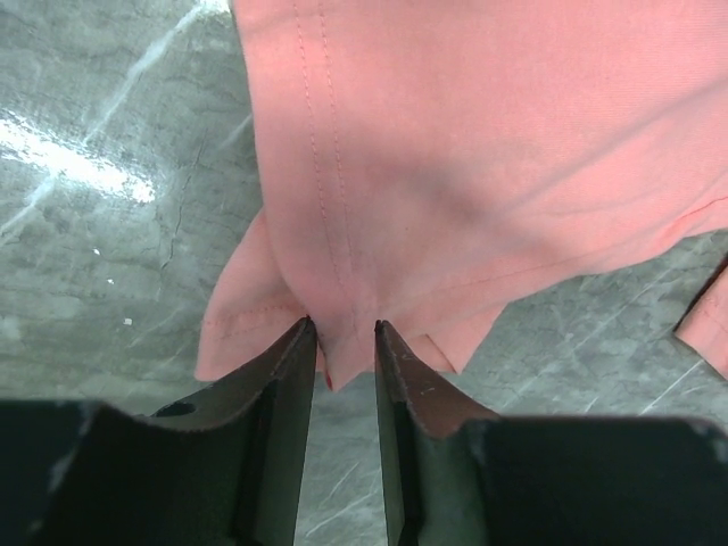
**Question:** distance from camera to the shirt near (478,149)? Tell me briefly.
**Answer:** The shirt near (478,149) sits 137mm from the camera.

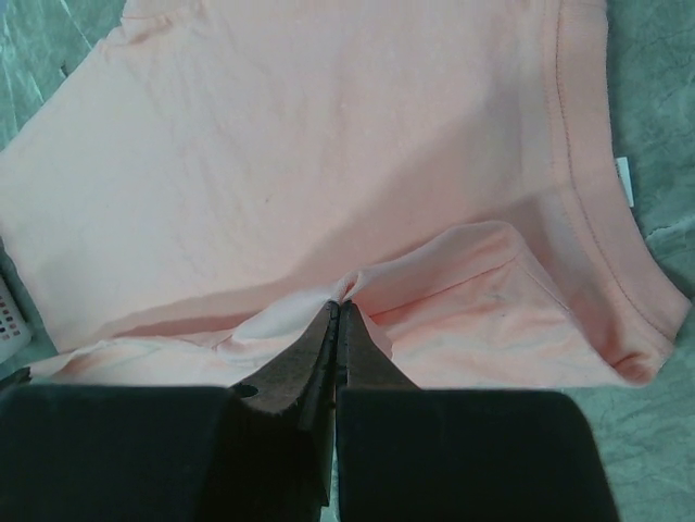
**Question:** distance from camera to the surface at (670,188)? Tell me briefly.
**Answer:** The surface at (670,188) sits 196mm from the camera.

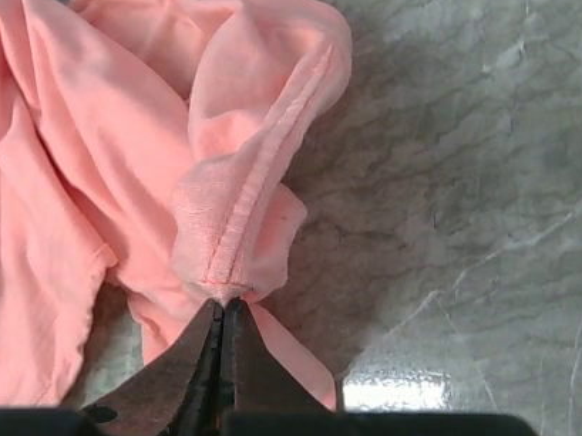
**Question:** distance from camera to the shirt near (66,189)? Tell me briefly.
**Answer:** The shirt near (66,189) sits 282mm from the camera.

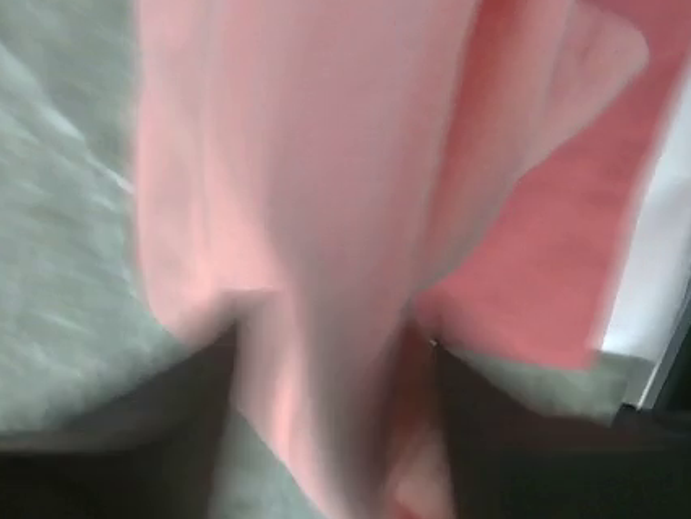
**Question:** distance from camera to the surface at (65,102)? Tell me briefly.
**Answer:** The surface at (65,102) sits 348mm from the camera.

